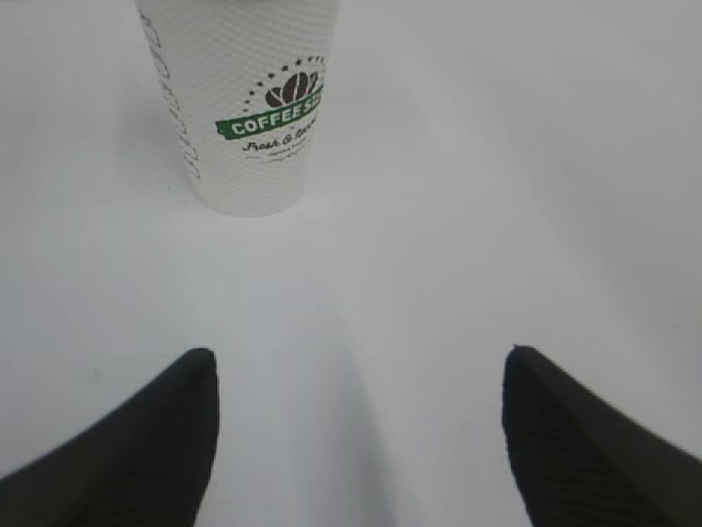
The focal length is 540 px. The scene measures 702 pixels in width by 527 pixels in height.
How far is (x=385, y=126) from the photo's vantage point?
327mm

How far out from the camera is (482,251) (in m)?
0.265

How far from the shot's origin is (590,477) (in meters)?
0.080

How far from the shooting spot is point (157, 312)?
22.3 centimetres

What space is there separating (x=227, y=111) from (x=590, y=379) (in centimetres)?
18.1

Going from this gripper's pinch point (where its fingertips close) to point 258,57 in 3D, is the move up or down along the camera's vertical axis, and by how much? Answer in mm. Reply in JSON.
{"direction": "up", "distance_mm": 98}

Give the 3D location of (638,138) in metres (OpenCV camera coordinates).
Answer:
(0.183, -0.068, 0.346)

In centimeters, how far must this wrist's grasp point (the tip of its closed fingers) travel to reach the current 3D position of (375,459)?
8.4

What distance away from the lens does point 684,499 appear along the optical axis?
65 millimetres

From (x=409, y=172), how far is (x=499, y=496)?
171 millimetres

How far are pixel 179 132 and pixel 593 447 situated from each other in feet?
0.677

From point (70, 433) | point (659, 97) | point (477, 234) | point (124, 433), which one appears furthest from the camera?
point (659, 97)

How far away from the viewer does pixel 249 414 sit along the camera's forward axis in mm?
198

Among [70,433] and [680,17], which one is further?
[680,17]

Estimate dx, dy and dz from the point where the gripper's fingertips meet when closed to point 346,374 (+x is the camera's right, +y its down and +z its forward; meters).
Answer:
(-0.004, 0.019, 0.092)

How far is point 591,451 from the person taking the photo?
3.14 inches

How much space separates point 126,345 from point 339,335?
0.084 metres

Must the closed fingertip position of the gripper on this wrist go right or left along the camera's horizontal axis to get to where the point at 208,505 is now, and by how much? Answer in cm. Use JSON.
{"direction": "left", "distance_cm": 4.8}

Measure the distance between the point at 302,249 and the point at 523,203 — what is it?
125 millimetres

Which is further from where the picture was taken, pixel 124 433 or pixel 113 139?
pixel 113 139

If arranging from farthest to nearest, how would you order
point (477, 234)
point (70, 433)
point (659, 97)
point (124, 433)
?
point (659, 97), point (477, 234), point (70, 433), point (124, 433)

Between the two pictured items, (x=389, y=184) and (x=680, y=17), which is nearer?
(x=389, y=184)

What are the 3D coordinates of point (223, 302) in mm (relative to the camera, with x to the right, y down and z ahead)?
(-55, 24, 230)

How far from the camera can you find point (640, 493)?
0.220 feet

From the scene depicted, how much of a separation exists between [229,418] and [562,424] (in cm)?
13.6

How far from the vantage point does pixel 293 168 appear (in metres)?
0.252

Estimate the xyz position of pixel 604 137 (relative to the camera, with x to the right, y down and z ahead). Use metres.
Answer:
(0.160, -0.068, 0.343)
